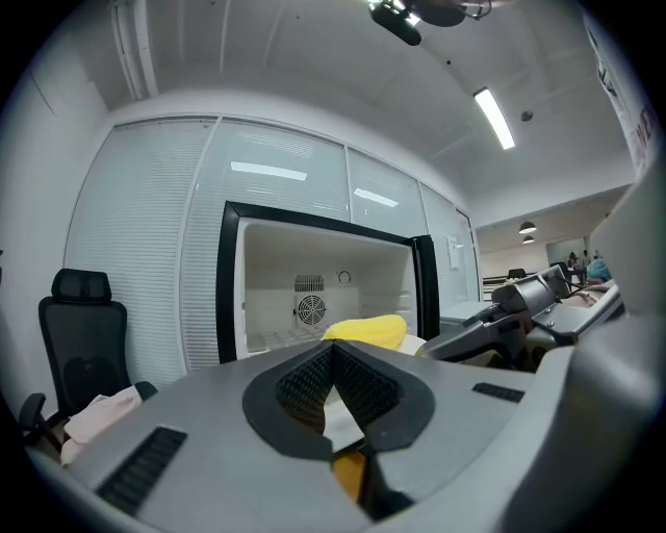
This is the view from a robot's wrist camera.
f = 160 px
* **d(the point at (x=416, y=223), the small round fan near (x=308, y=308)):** 152.9 cm
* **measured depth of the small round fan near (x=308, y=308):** 42.0 cm
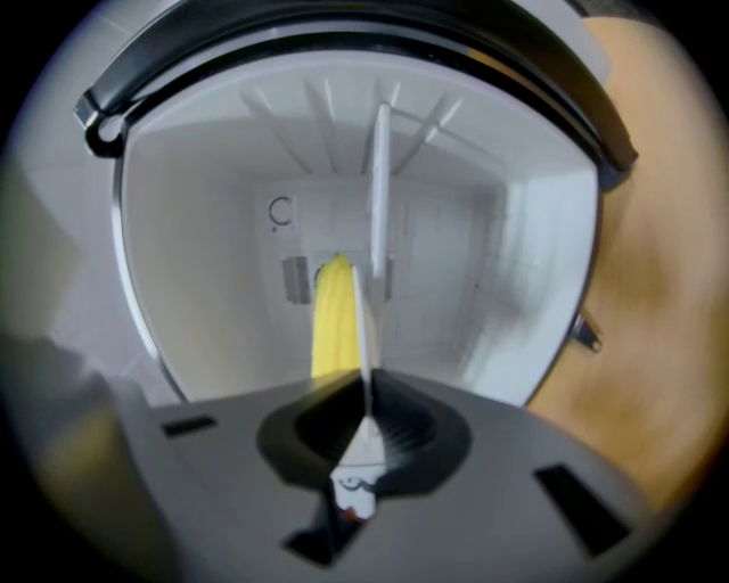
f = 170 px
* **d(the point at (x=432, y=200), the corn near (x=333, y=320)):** 24.3 cm
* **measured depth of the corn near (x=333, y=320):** 13.8 cm
